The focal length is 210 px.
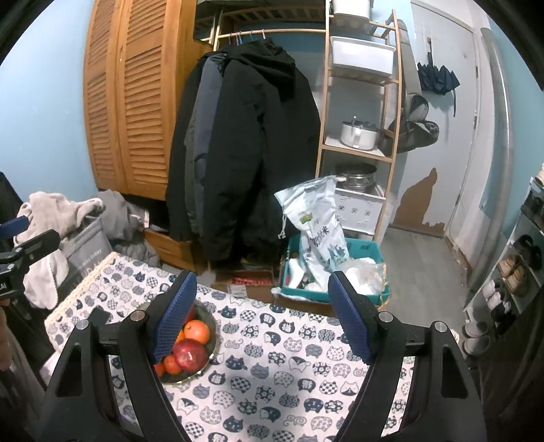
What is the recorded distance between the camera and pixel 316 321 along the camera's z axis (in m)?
0.450

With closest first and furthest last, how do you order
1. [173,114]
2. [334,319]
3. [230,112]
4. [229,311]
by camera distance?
[334,319], [229,311], [230,112], [173,114]

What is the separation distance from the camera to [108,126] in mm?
744

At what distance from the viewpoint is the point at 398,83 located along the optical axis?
524 mm

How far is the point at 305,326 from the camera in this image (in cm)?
44.7

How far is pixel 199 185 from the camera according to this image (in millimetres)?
645

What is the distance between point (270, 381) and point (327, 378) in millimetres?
124

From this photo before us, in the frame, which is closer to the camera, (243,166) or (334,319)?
(334,319)

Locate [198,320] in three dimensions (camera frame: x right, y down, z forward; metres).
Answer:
(-0.157, 0.246, 0.456)

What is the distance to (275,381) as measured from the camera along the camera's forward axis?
33.6cm

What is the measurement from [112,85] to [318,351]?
1.261 metres

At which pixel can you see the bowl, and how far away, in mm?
[213, 340], 378 mm

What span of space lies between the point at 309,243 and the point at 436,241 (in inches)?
60.64

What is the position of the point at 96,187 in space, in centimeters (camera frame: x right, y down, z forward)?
(-107.4, -21.1, 102.9)

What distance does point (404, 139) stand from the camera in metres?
0.645

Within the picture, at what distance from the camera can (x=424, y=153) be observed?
1.167 metres

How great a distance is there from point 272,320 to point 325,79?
78.9 centimetres

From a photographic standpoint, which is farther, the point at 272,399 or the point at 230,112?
the point at 230,112
